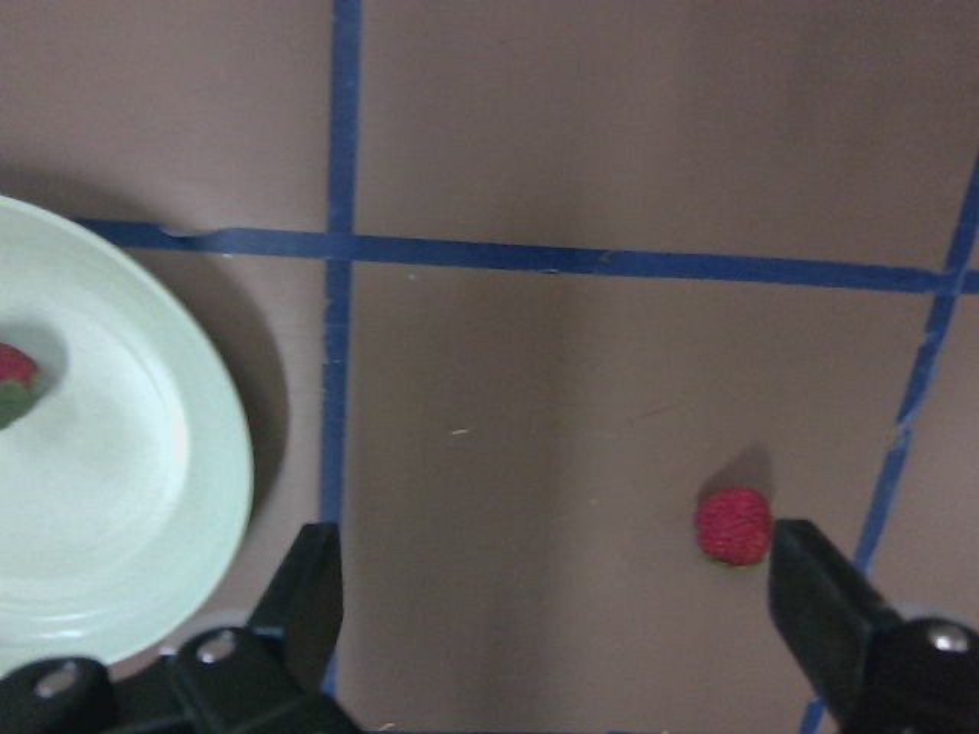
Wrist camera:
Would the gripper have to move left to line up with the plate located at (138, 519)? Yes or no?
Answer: Yes.
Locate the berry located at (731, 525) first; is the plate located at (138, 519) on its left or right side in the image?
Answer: Left.
